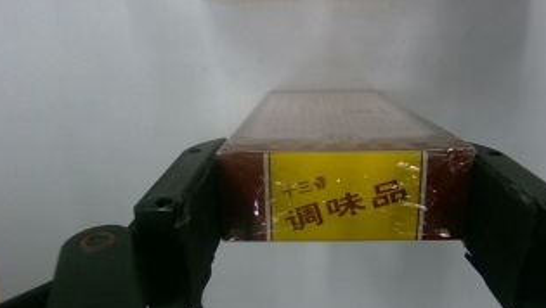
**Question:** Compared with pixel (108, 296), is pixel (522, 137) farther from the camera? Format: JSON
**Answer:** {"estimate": true}

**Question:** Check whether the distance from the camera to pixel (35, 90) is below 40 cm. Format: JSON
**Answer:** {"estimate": true}

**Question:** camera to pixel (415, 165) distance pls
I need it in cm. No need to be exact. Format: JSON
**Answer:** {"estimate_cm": 8}

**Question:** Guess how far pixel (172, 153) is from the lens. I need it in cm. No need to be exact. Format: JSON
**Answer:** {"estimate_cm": 22}

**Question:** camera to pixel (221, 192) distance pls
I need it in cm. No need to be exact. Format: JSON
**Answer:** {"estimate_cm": 9}

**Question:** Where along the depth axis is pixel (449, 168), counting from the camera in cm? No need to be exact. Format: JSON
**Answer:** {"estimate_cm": 8}

